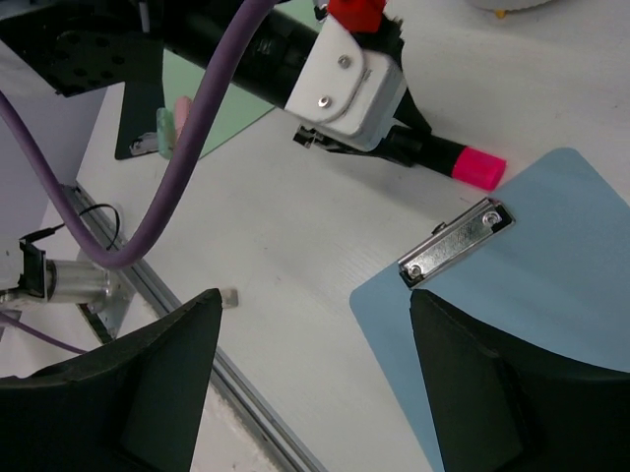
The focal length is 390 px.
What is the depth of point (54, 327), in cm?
72.4
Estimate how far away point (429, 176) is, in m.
0.328
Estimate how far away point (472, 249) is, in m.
0.297
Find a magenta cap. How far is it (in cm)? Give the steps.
Pixel: (479, 169)
Edges: (457, 160), (501, 177)
Apparent size = √((501 − 457)² + (177 − 160)²) = 47 px
Real size ≈ 3.5 cm
Distance from the camera = focal length × real size ÷ apparent size = 390 × 3.5 ÷ 47 = 29.0 cm
